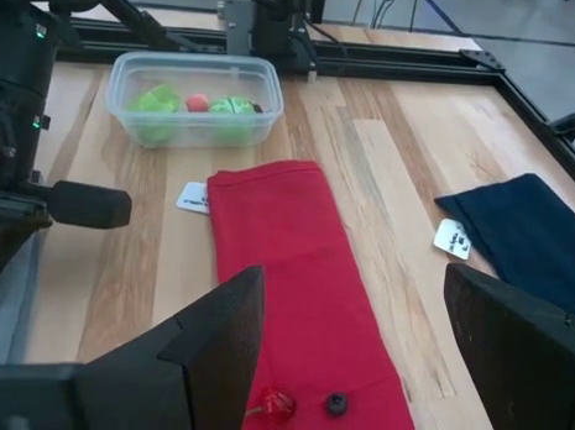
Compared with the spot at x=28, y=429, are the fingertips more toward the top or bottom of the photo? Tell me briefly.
The fingertips are nearer the top of the photo than the spot at x=28, y=429.

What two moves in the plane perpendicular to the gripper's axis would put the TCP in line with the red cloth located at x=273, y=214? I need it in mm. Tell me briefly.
The gripper should go 52mm to the left and 80mm down.

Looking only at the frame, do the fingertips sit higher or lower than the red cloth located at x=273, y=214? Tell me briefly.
In the frame, the fingertips appear lower than the red cloth located at x=273, y=214.

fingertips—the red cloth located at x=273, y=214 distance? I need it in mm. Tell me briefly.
My estimate: 269mm.

